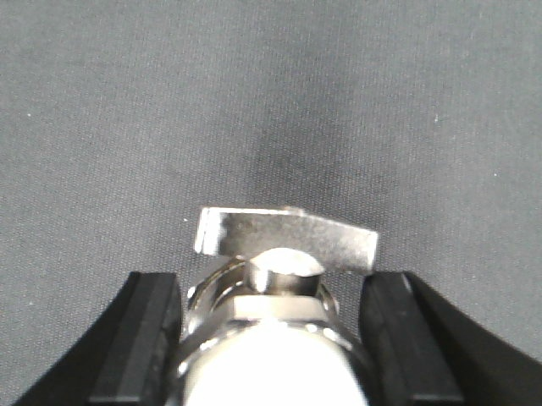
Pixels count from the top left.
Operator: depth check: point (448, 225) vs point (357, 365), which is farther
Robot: point (448, 225)
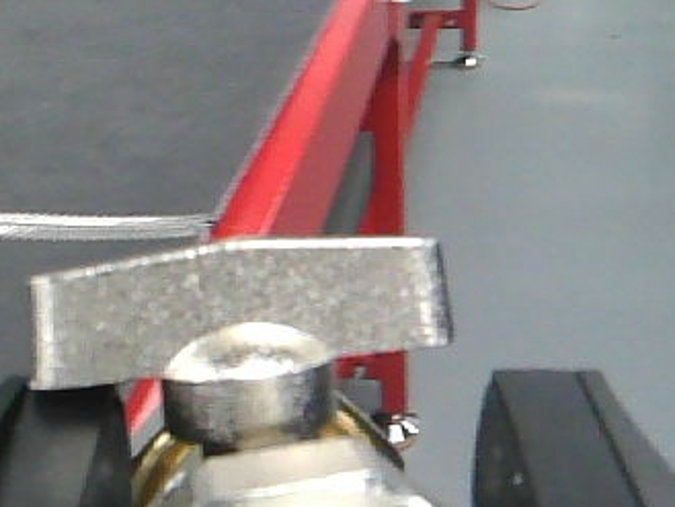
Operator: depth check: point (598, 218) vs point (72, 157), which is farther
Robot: point (598, 218)
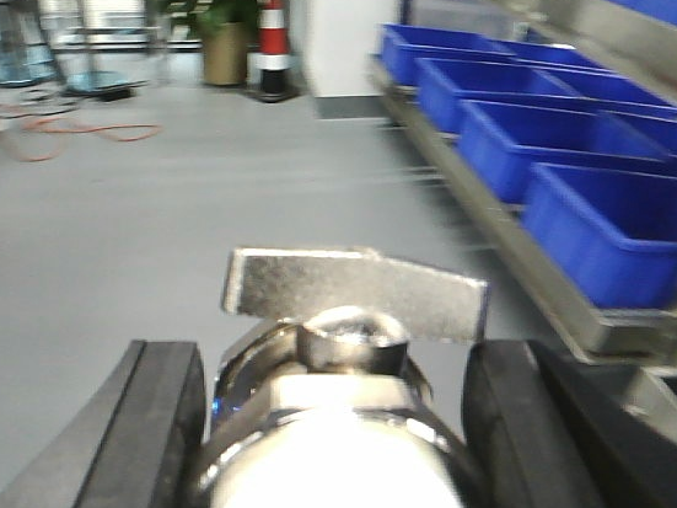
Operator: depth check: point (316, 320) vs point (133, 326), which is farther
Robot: point (133, 326)
